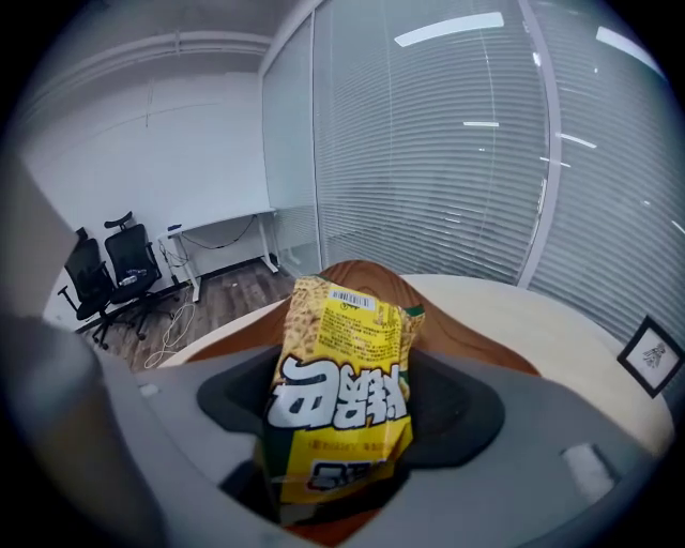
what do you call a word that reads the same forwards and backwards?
a palindrome
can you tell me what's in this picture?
a gripper is around a yellow snack packet near a pale table, in an office with black chairs, a white desk and glass walls with blinds.
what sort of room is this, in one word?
office
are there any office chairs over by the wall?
yes, there are
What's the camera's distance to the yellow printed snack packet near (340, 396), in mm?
65
